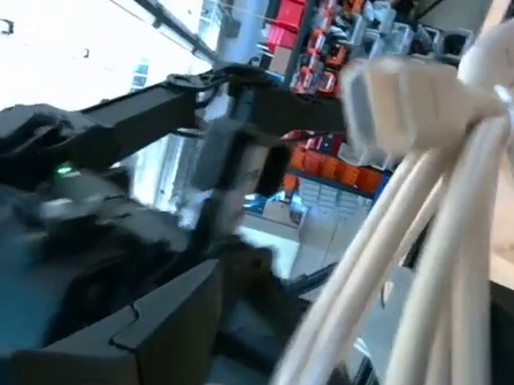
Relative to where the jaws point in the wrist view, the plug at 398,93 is 0.051 metres up.
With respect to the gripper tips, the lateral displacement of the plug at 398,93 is 0.014 metres to the right.
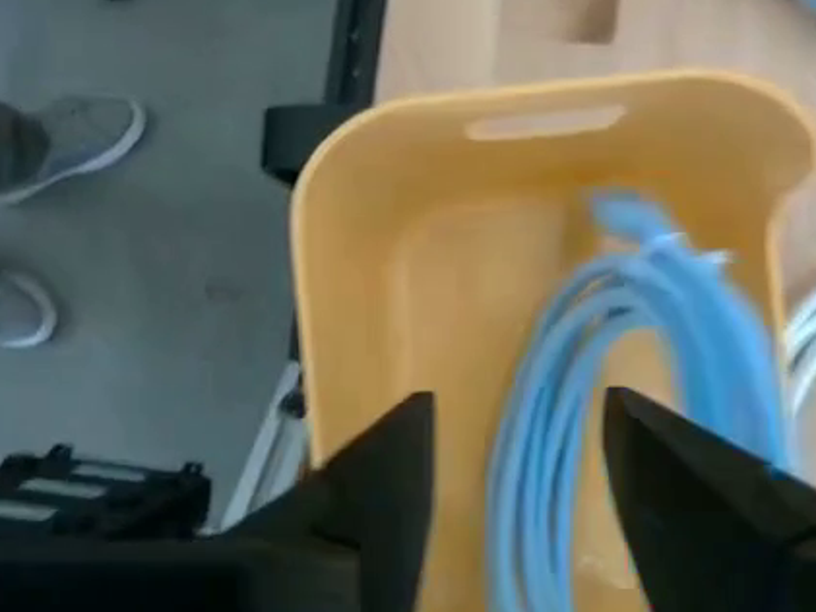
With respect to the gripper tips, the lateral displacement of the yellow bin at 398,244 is 0.032 metres to the left.
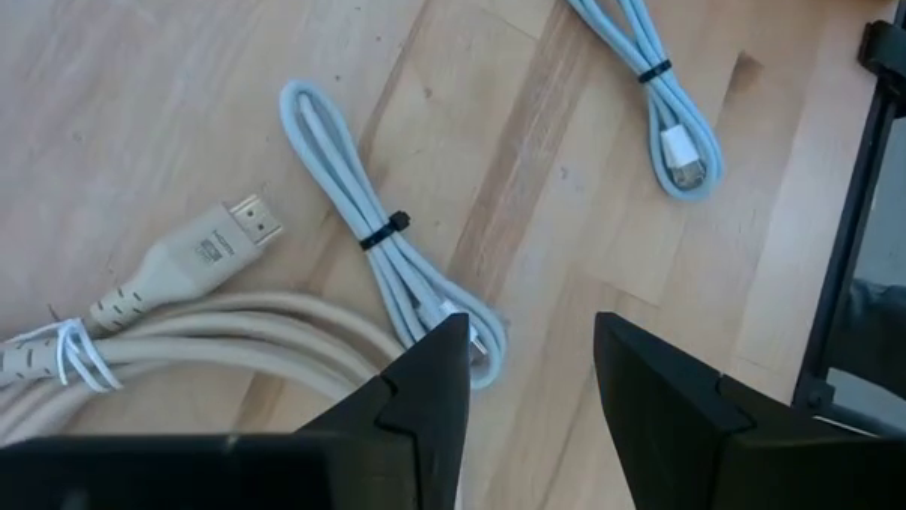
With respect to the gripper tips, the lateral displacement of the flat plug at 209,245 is 0.092 metres to the left.
